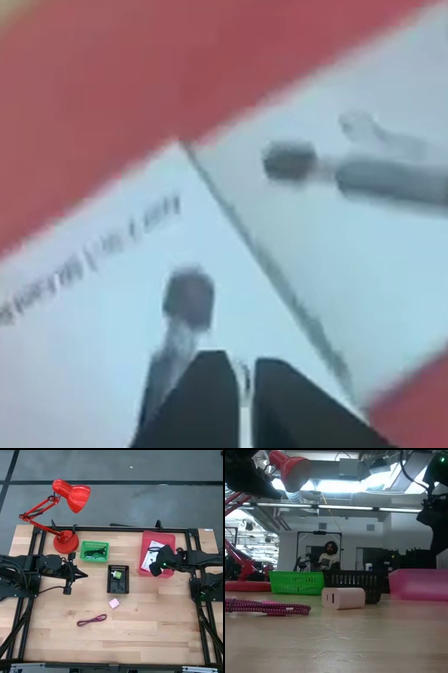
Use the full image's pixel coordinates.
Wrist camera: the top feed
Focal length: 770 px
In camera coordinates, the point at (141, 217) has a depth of 7.8 inches.
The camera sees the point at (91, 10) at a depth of 9.9 inches.
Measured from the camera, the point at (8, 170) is 9.0 inches away.
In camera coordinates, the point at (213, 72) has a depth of 9.6 inches.
